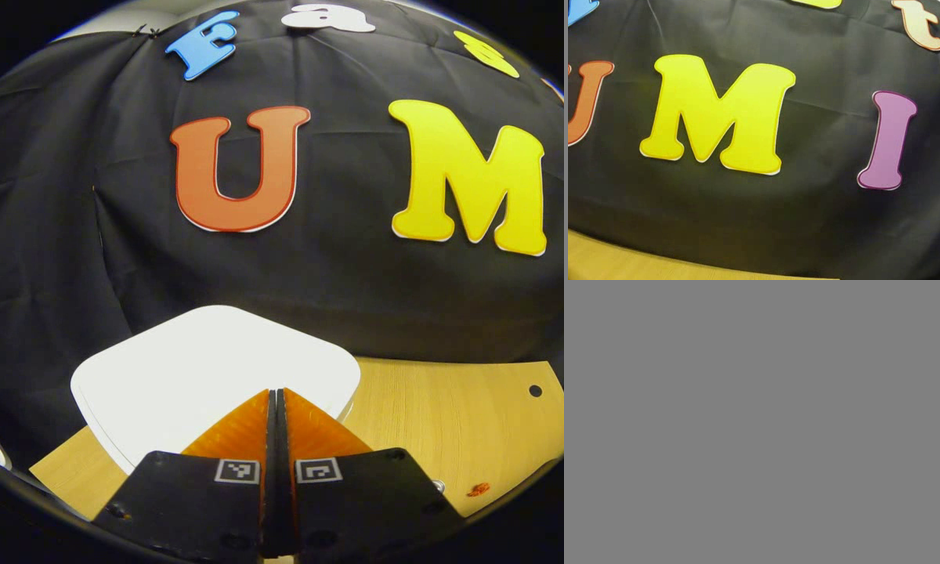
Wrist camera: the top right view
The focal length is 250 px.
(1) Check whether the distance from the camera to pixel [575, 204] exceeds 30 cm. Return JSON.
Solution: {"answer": true}
